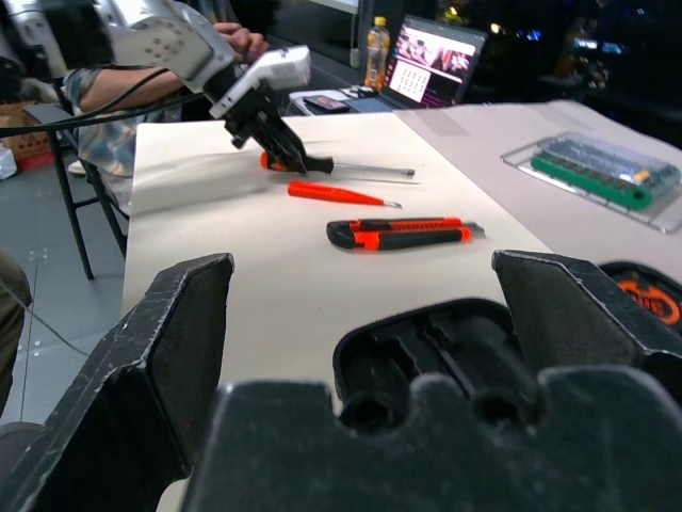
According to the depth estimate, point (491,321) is 286 mm from the camera.
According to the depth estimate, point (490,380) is 248 mm from the camera.
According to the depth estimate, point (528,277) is 87 mm from the camera.
